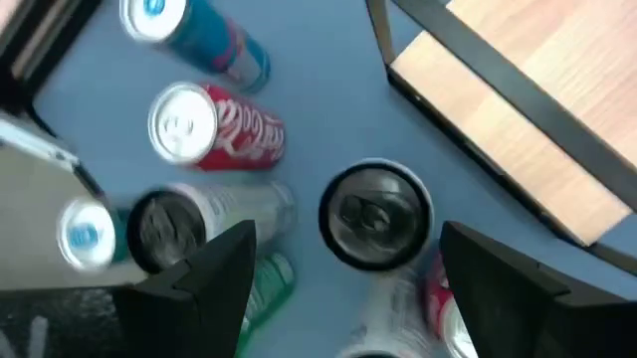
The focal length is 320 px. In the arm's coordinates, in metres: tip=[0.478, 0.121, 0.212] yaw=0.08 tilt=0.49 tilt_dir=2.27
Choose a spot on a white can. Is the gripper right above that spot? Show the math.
White can: pixel (390, 334)
Spot straight below the gripper: (374, 222)
Error right in the picture ~ 0.004 m
Error up in the picture ~ -0.068 m
Picture right, in the arm's axes = (cos(yaw), sin(yaw)) = (cos(0.08), sin(0.08)) = (0.997, 0.080)
Picture up, in the arm's axes = (-sin(yaw), cos(yaw)) = (-0.080, 0.997)
Move = error right * picture right + error up * picture up = 0.004 * (0.997, 0.080) + (-0.068) * (-0.080, 0.997) = (0.009, -0.067) m
New position = tip + move = (0.478, 0.121) + (0.009, -0.067) = (0.487, 0.054) m
Distance to move = sqrt(0.009**2 + (-0.067)**2) = 0.068 m
Lined up (within 0.02 m)? 0.068 >= 0.02, so no
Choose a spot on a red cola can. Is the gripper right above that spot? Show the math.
Red cola can: pixel (445, 322)
Spot straight below the gripper: (374, 222)
Error right in the picture ~ 0.033 m
Error up in the picture ~ -0.059 m
Picture right, in the arm's axes = (cos(yaw), sin(yaw)) = (cos(0.08), sin(0.08)) = (0.997, 0.080)
Picture up, in the arm's axes = (-sin(yaw), cos(yaw)) = (-0.080, 0.997)
Move = error right * picture right + error up * picture up = 0.033 * (0.997, 0.080) + (-0.059) * (-0.080, 0.997) = (0.038, -0.056) m
New position = tip + move = (0.478, 0.121) + (0.038, -0.056) = (0.516, 0.065) m
Distance to move = sqrt(0.038**2 + (-0.056)**2) = 0.068 m
Lined up (within 0.02 m)? 0.068 >= 0.02, so no
